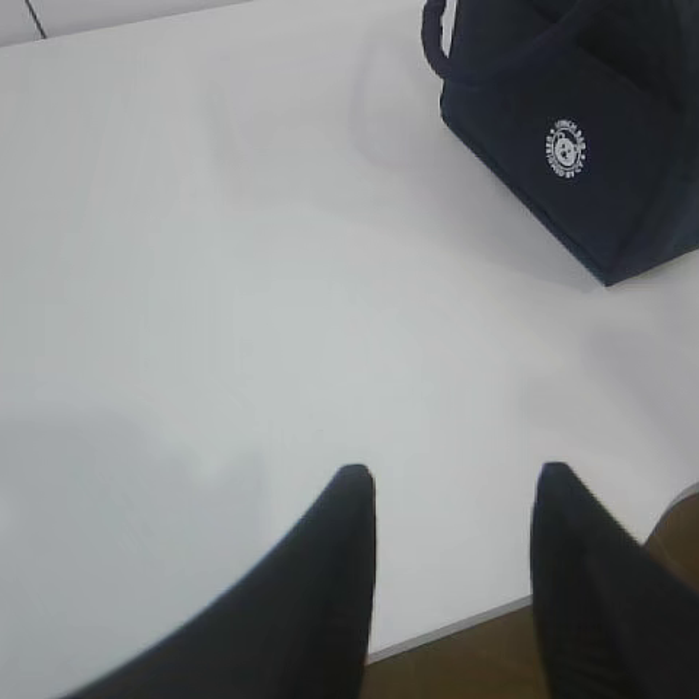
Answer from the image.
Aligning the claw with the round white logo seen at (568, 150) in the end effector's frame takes 7.2 cm right and 2.0 cm up.
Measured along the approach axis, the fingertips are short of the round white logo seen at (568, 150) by 33.9 cm.
